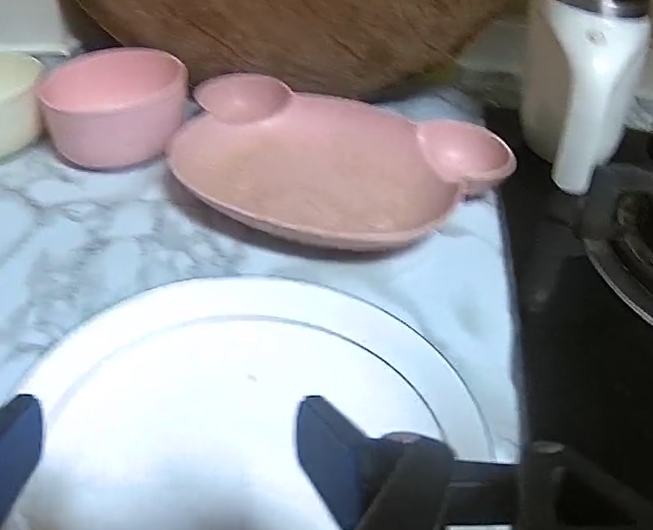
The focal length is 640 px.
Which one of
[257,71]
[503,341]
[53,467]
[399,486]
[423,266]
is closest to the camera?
[399,486]

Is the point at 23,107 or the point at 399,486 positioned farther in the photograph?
the point at 23,107

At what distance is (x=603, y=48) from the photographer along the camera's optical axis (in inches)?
15.10

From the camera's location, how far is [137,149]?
444mm

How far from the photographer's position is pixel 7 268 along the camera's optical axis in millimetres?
370

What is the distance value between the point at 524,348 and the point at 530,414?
1.72 inches

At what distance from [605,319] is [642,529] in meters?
0.313

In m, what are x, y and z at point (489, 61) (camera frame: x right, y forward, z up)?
(0.171, 0.618, 0.199)

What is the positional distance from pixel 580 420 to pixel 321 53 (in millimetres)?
344

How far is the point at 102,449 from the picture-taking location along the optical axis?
0.267m

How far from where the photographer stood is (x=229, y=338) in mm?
314

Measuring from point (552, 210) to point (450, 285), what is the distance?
0.114 metres

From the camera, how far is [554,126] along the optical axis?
1.476 ft

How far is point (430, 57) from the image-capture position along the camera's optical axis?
0.507m

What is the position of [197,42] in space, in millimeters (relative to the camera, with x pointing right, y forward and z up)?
(-99, 499, 182)

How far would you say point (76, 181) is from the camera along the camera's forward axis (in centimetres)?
44.8

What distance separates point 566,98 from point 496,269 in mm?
130

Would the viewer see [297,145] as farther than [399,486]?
Yes

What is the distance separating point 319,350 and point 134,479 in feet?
0.350

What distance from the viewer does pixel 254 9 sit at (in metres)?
0.479

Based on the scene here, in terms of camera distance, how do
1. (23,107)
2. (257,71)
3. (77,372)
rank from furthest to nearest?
1. (257,71)
2. (23,107)
3. (77,372)

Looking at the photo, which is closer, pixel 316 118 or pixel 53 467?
pixel 53 467

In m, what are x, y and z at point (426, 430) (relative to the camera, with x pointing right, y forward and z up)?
(0.046, 0.277, -0.071)
